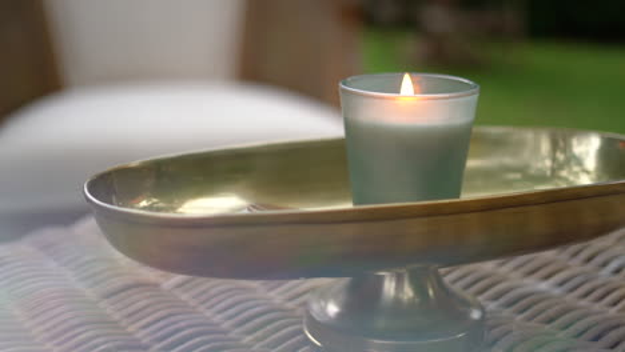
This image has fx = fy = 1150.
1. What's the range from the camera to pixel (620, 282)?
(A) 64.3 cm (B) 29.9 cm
A
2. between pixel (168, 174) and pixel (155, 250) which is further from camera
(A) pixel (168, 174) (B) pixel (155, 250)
A
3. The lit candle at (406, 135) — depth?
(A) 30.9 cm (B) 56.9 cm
B
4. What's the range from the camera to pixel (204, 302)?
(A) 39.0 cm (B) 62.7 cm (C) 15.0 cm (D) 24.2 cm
B
